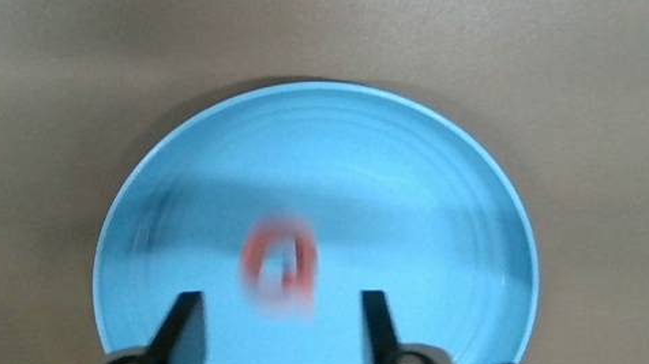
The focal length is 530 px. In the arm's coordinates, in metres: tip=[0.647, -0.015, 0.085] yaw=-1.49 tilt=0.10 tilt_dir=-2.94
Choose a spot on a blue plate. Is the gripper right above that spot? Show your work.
Blue plate: pixel (415, 216)
Going straight down, the gripper lands at: (289, 213)
Gap right in the image ≈ 0.059 m
Gap up in the image ≈ -0.002 m
Image right, in the arm's axes = (cos(yaw), sin(yaw)) = (cos(-1.49), sin(-1.49)) = (0.081, -0.997)
Image up, in the arm's axes = (-sin(yaw), cos(yaw)) = (0.997, 0.081)
Move = gap right × image right + gap up × image up = 0.059 × (0.081, -0.997) + (-0.002) × (0.997, 0.081) = (0.003, -0.059) m
New position = tip + move = (0.647, -0.015) + (0.003, -0.059) = (0.650, -0.074) m
Distance to move = √(0.003² + (-0.059)²) = 0.059 m
Lined up (within 0.02 m)? 0.059 ≥ 0.02, so no
